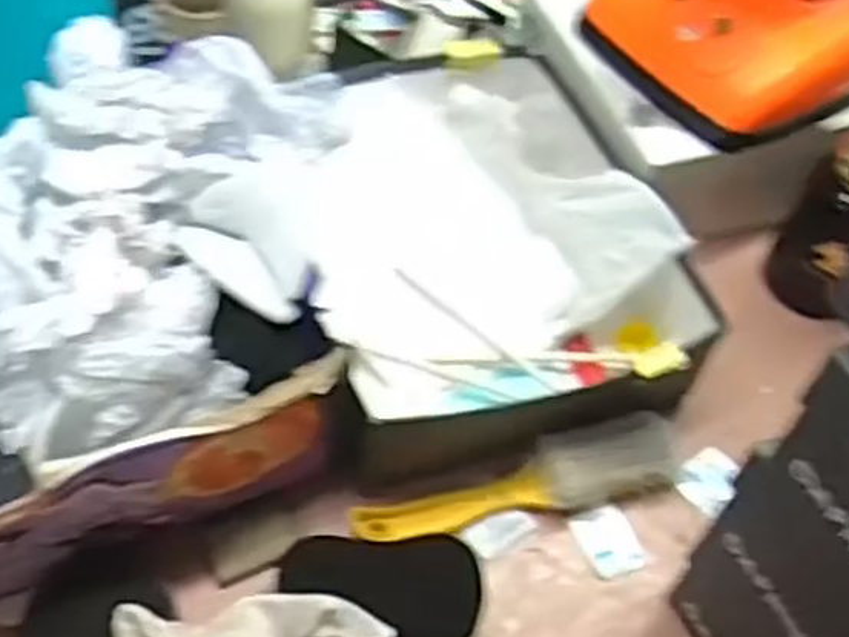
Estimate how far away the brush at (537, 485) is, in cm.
70.9
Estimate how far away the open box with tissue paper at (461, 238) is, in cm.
79.2
